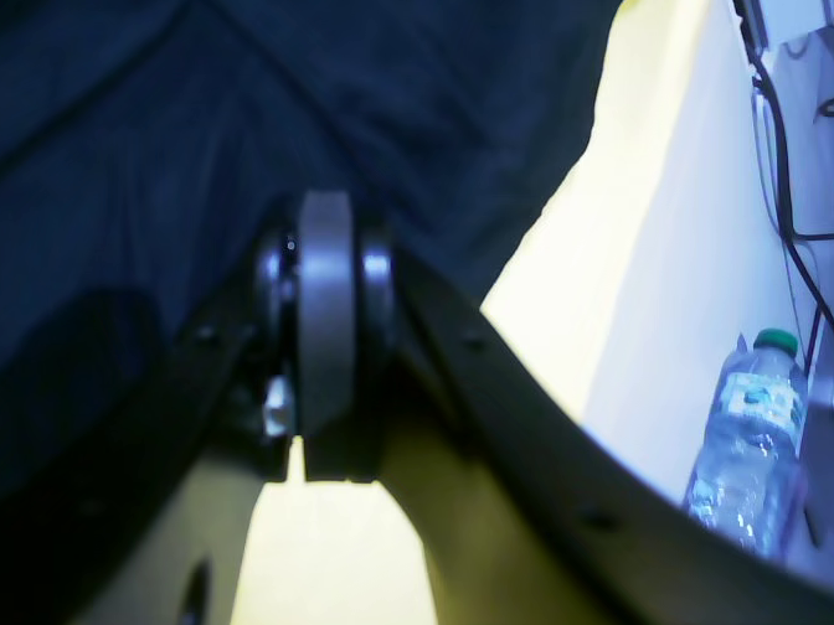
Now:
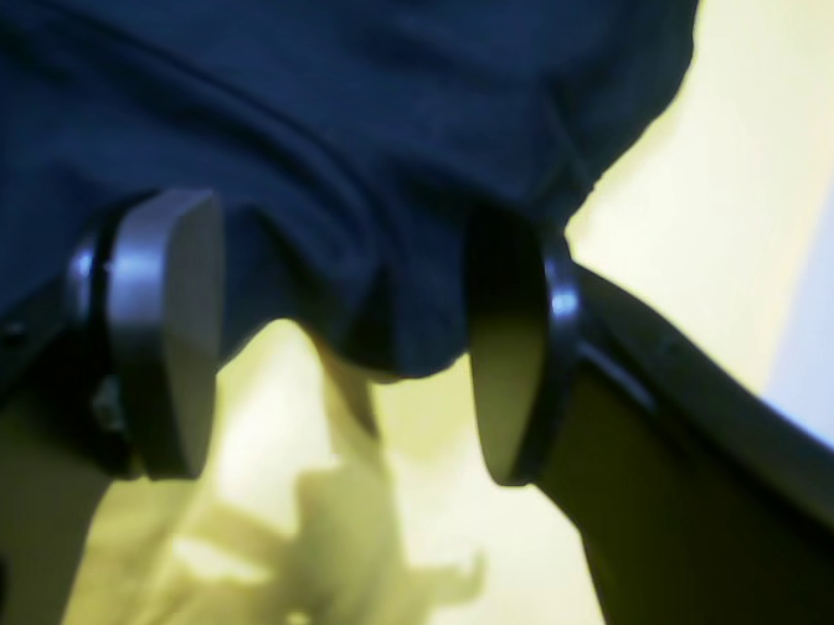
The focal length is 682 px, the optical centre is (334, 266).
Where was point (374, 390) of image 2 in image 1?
hidden
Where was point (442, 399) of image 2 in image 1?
hidden
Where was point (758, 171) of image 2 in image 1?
[606, 212]
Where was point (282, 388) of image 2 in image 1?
hidden
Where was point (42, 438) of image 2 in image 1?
on the gripper
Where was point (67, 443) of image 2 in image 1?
on the gripper
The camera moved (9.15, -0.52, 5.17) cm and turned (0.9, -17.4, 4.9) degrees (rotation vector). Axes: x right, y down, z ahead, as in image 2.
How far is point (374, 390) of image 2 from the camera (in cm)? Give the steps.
Match in image 1: hidden, so can't triangulate
Depth ≈ 19.6 cm
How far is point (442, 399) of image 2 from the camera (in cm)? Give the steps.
Match in image 1: hidden, so can't triangulate
Depth ≈ 20.7 cm
